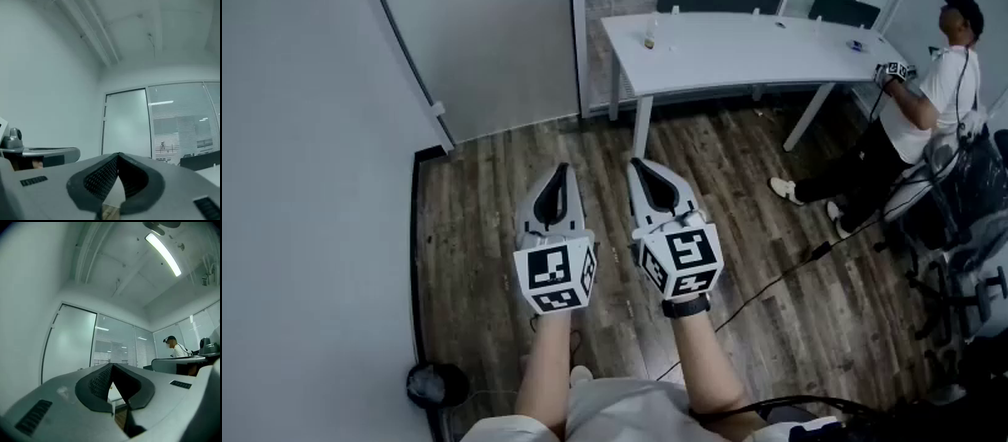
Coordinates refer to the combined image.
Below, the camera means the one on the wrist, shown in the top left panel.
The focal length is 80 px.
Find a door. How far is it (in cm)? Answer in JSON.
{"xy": [126, 127], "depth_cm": 140.4}
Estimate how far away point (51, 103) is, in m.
0.888
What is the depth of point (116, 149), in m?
1.325
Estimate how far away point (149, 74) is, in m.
1.587
